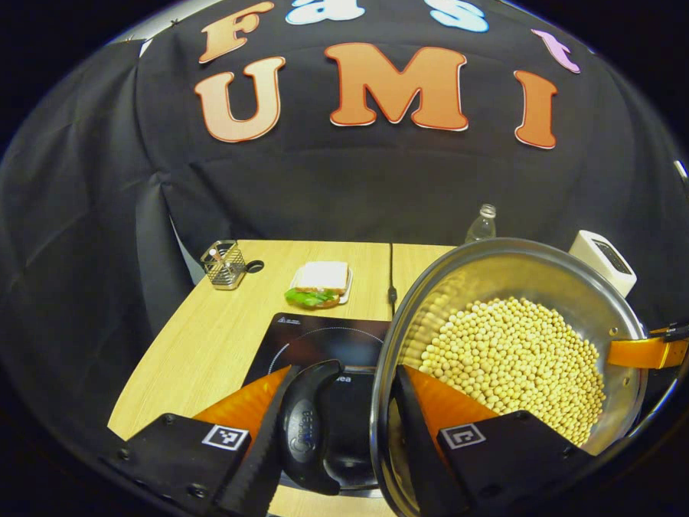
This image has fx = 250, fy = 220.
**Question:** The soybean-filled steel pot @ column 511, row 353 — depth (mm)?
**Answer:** 162 mm

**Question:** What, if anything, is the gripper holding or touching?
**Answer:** A black handle

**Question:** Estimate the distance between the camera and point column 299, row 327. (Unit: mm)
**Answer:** 407 mm

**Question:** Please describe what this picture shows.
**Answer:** A fisheye view shows a gripper over a wooden table with a black cooktop, a sandwich, and a metal pot of beige beans, in front of a black curtain bearing colourful letters.

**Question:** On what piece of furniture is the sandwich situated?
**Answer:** On the wooden table

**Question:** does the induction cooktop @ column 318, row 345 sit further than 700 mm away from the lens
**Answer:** no

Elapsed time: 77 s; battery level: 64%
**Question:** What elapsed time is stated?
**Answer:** 77 s

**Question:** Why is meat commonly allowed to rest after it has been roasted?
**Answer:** Resting helps the meat retain its juices when it is sliced.

